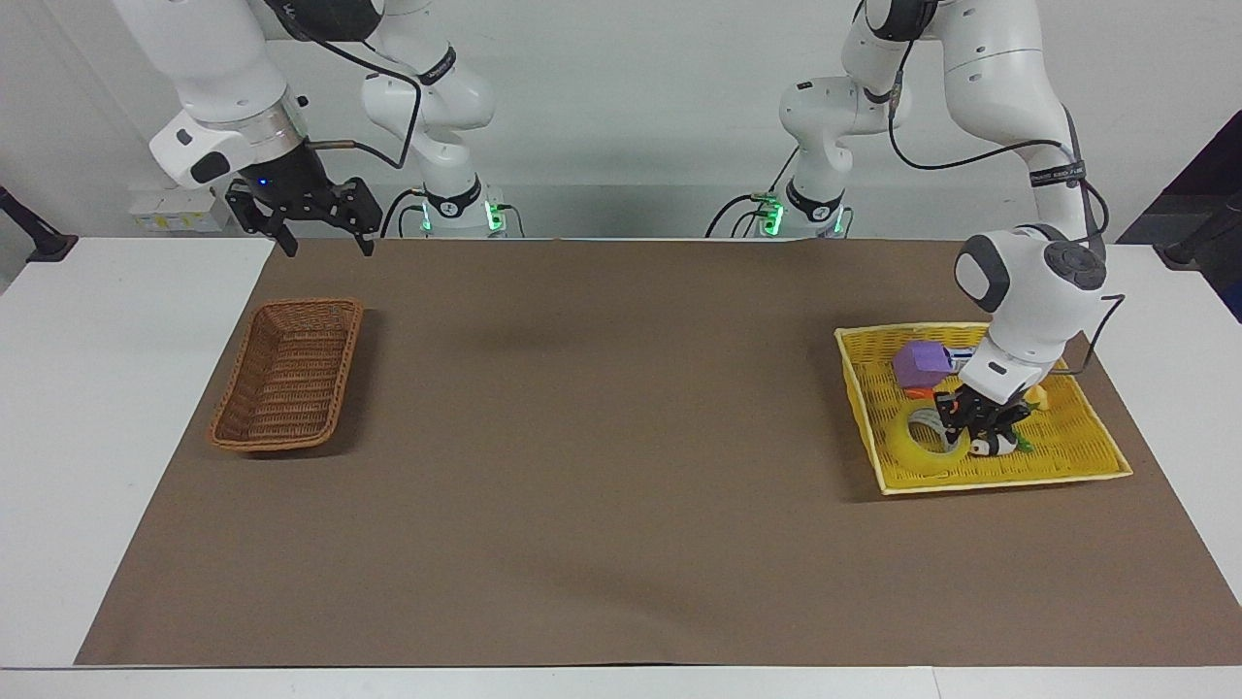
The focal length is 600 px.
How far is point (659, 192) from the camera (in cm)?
194.5
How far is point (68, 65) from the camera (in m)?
1.529
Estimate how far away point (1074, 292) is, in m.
0.670
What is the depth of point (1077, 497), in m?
0.924
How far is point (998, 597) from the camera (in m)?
0.838
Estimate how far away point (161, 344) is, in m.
1.074
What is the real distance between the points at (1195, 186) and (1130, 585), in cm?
166.4
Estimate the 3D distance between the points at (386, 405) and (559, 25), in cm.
106.7
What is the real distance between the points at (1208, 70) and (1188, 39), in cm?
15.2
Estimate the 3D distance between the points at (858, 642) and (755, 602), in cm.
14.1
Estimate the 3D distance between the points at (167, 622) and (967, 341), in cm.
130.4
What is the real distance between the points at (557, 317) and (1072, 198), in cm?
80.2
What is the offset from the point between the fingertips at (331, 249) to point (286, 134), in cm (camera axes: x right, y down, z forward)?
3.9, -7.9, -16.5
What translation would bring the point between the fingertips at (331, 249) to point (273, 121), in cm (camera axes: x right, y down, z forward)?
3.7, -8.4, -18.3
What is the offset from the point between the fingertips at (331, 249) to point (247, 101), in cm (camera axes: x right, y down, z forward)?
3.1, -9.2, -20.9
